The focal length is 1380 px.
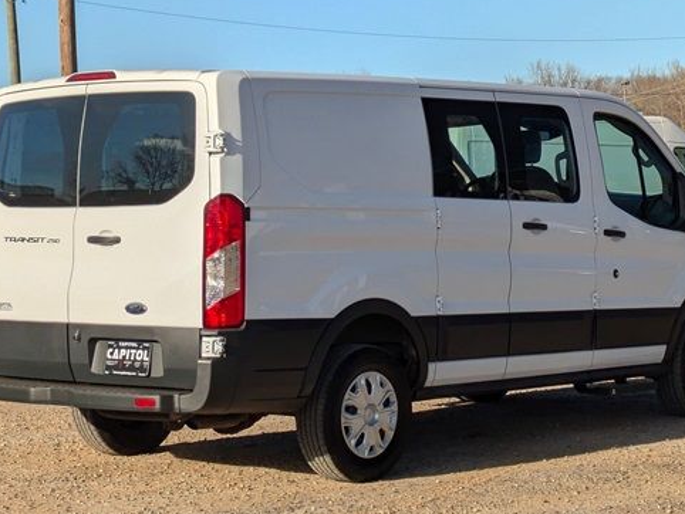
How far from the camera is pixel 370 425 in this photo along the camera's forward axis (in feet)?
25.3

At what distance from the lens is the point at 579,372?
898cm

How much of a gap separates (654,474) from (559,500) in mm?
909

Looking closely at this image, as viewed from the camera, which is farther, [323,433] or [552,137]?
[552,137]

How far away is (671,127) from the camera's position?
70.1ft

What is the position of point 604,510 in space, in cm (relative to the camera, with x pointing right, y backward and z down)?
(132, -698, 128)

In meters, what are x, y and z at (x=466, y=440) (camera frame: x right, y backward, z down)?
(0.82, -9.16, 1.22)

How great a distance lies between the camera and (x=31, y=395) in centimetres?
761

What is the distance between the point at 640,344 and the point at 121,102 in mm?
4001

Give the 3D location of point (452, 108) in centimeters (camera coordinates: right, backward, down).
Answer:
(66, -830, -89)

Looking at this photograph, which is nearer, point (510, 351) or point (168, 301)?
point (168, 301)

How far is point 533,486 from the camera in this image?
758 cm

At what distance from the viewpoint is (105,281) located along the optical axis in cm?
741

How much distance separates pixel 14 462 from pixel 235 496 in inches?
71.7

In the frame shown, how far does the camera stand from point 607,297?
909 cm

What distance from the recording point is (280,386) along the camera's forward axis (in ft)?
23.9

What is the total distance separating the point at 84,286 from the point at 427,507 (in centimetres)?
218

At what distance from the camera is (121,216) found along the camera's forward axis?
736cm

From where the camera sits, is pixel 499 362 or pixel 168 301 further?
pixel 499 362

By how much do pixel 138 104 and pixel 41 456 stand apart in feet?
8.48

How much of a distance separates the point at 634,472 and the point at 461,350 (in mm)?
1223
